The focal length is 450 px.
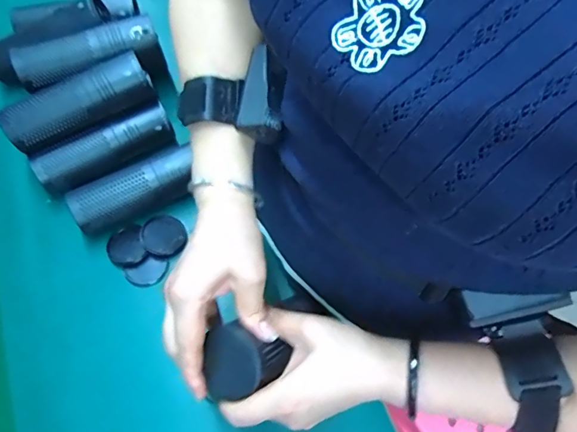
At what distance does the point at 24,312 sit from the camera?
0.504 meters

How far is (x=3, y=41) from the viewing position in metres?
0.601

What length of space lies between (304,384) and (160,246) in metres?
0.268

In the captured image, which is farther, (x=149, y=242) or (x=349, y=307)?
(x=149, y=242)

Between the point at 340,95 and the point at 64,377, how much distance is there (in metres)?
0.462

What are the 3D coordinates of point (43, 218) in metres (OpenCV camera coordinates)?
(-0.293, 0.002, 0.538)

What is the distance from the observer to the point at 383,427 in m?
0.436

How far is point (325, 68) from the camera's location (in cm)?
19.2

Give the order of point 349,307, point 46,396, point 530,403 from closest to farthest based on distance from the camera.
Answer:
point 530,403 < point 349,307 < point 46,396

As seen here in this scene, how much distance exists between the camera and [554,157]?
0.477ft

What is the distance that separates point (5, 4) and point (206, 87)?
2.185ft

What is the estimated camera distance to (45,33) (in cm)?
54.9

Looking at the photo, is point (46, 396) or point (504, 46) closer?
point (504, 46)

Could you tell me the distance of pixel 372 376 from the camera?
311 millimetres

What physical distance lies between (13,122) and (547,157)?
0.524 m

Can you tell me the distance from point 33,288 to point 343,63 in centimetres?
47.1

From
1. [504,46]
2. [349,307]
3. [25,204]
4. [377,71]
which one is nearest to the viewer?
[504,46]

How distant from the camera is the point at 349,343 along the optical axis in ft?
1.044

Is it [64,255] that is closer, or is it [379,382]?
[379,382]

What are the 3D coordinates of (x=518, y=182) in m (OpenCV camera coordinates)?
(0.080, -0.012, 0.156)

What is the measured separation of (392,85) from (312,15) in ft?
0.158

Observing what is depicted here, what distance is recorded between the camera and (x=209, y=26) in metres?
0.339

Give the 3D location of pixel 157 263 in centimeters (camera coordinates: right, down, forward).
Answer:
(-14.8, 5.4, 51.1)
